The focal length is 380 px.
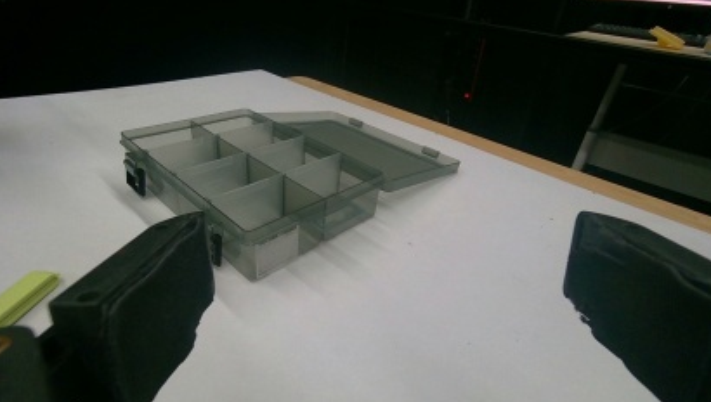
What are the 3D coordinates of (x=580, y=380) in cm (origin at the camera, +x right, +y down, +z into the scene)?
(12.2, 9.8, 20.5)

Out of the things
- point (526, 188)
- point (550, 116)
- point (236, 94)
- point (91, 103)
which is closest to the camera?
point (526, 188)

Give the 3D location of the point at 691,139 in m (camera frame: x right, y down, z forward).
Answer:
(1.361, -0.250, 1.527)

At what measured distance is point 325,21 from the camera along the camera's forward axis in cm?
134.2

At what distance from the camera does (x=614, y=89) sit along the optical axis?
1.394 m

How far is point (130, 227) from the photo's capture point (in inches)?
11.02

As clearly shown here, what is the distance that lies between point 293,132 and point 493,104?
171.4cm

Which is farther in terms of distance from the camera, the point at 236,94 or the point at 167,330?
the point at 236,94

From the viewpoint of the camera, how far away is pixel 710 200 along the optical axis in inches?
52.29

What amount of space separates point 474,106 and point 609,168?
2.317 ft

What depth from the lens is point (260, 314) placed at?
22.2 cm

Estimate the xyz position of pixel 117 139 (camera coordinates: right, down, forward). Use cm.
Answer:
(-26.0, -6.7, 40.7)

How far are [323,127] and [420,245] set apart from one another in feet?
0.780

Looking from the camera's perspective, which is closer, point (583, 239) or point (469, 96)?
point (583, 239)

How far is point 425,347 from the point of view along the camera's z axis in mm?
213

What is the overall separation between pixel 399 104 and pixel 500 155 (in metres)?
1.288

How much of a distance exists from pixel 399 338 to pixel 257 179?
17.4 centimetres

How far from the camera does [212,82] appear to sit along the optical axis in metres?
0.629

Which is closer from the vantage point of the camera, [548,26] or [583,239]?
[583,239]

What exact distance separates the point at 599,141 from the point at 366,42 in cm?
104.2

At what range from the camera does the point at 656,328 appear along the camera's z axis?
0.065 m

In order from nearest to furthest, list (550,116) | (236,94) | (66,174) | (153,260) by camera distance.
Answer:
(153,260), (66,174), (236,94), (550,116)

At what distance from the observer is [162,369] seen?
0.221ft
